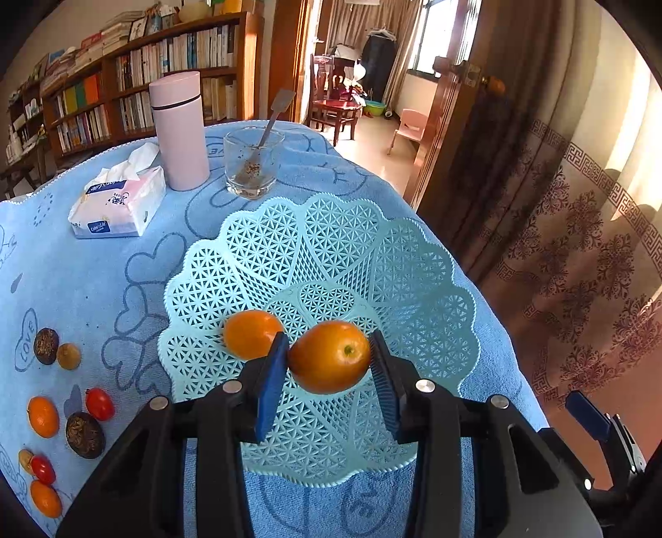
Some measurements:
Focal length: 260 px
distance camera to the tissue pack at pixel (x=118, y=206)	20 centimetres
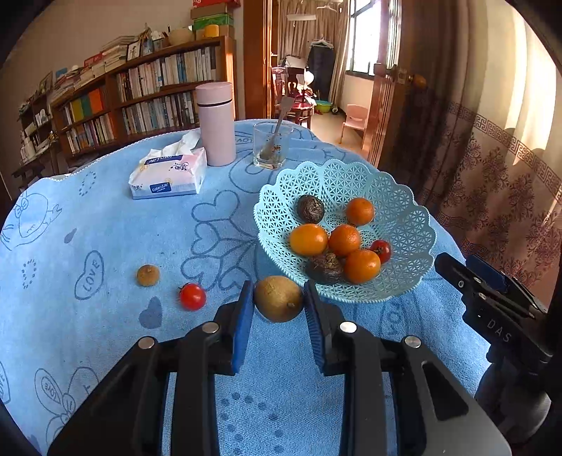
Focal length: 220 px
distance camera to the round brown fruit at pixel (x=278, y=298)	11 centimetres
